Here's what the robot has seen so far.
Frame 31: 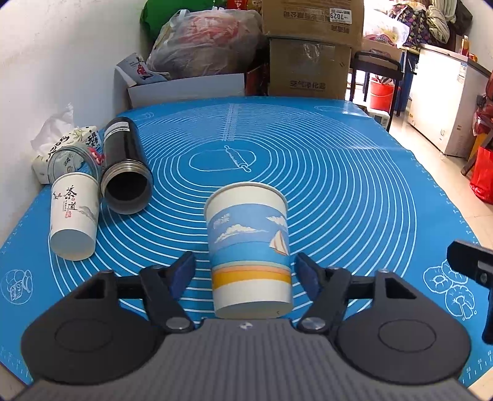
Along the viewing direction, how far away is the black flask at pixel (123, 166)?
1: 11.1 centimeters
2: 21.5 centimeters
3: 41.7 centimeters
2: 21.5 centimeters
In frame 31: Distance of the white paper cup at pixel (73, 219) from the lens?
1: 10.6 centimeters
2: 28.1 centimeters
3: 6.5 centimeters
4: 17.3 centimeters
4: 17.3 centimeters
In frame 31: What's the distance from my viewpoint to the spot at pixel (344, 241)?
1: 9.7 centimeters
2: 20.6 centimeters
2: 20.6 centimeters
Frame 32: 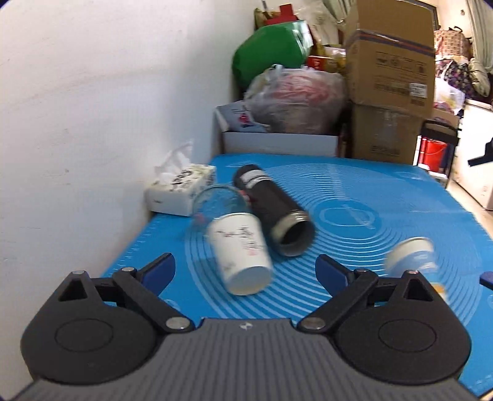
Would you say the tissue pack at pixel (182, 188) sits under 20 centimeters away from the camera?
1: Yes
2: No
2: No
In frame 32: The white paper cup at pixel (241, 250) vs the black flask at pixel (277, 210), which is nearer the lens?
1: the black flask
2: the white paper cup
2: the white paper cup
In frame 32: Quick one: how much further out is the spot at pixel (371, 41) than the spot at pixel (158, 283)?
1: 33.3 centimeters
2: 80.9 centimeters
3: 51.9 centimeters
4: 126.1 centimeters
1: 33.3 centimeters
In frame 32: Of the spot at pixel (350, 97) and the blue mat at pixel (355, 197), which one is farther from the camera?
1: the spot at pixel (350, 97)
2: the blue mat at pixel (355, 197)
1: the spot at pixel (350, 97)
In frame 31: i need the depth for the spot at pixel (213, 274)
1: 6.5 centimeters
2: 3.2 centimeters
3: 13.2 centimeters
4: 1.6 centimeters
3: 13.2 centimeters
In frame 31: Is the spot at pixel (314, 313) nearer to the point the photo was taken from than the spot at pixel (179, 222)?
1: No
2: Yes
2: Yes
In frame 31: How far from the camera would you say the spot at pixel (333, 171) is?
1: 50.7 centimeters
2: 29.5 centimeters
2: 29.5 centimeters
